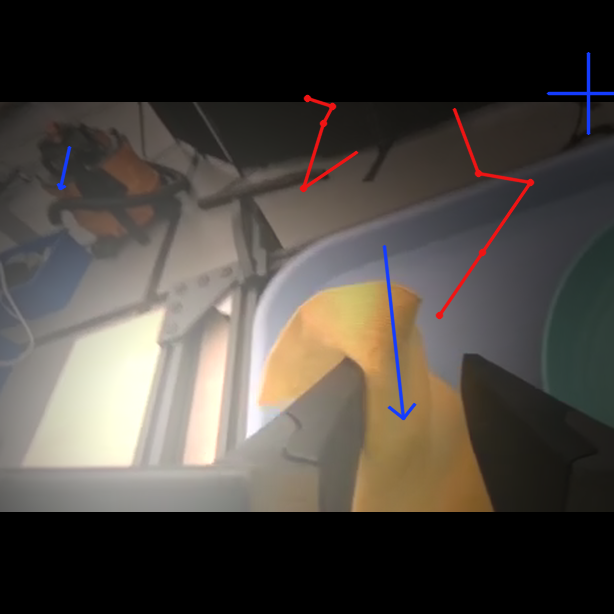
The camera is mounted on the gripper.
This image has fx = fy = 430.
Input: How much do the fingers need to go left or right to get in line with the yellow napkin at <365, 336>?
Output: Just about 11 millimetres left.
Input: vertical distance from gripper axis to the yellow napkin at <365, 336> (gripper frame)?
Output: Should be 11 millimetres up.
